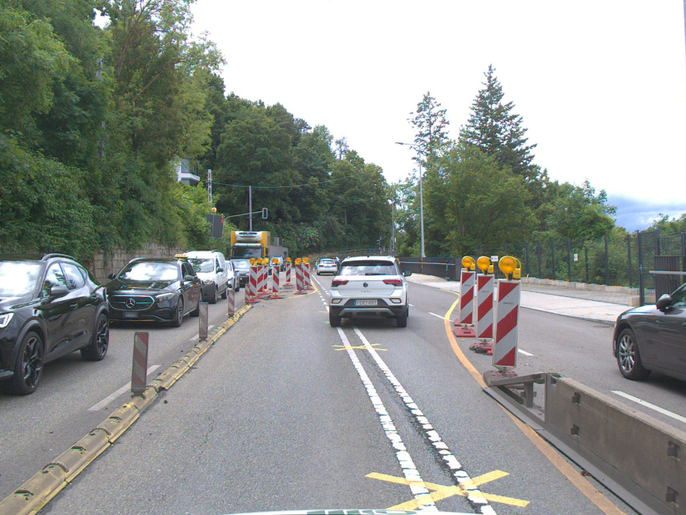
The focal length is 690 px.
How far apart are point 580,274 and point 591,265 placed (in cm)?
164

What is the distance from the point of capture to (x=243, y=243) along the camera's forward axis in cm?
4882

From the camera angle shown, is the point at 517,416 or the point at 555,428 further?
the point at 517,416

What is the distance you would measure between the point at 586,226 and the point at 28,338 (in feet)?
117

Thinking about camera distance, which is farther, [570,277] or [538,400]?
[570,277]

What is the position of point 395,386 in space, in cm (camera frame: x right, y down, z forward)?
(64, 150, 854)

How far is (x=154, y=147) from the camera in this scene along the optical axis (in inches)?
1218

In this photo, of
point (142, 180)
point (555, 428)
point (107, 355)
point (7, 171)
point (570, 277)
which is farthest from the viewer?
point (570, 277)

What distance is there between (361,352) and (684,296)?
16.6 ft

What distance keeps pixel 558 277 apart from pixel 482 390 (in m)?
30.2

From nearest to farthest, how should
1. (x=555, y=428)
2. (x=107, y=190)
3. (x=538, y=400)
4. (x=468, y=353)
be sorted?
1. (x=555, y=428)
2. (x=538, y=400)
3. (x=468, y=353)
4. (x=107, y=190)

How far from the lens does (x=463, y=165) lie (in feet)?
146

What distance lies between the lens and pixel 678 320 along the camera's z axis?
26.1ft

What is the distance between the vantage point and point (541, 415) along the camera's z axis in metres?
6.65

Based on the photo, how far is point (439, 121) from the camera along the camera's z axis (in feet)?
220

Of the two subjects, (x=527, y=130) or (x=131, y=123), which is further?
(x=527, y=130)

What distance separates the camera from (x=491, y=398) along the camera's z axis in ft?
25.8

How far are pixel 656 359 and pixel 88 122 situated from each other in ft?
59.3

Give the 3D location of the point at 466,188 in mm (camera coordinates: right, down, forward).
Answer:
(7840, -4197, 44189)

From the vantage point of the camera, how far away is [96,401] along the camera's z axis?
7463 mm

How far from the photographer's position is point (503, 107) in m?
62.4

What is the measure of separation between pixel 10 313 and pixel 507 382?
551cm

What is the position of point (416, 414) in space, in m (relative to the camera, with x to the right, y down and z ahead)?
(0.73, 1.49, 6.94)
